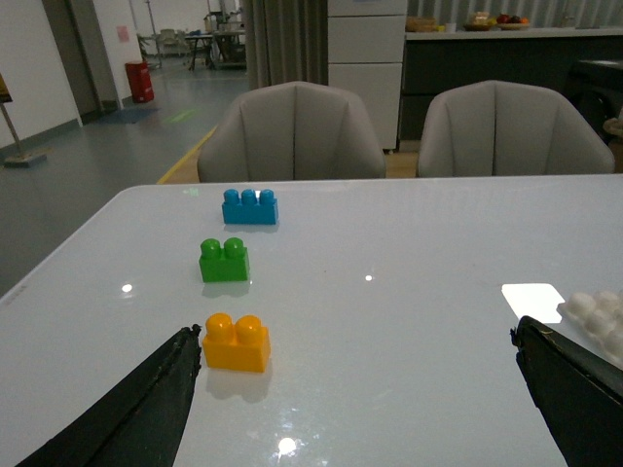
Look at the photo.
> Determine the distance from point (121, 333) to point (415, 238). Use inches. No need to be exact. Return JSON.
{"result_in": 18}
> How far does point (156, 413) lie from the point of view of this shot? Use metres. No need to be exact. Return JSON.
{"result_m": 0.08}
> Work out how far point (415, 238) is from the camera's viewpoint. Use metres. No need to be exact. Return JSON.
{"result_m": 0.66}
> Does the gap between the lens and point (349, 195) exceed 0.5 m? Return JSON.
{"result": true}
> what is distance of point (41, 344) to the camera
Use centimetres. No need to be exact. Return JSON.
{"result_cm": 47}
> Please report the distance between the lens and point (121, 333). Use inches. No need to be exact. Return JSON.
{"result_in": 19}
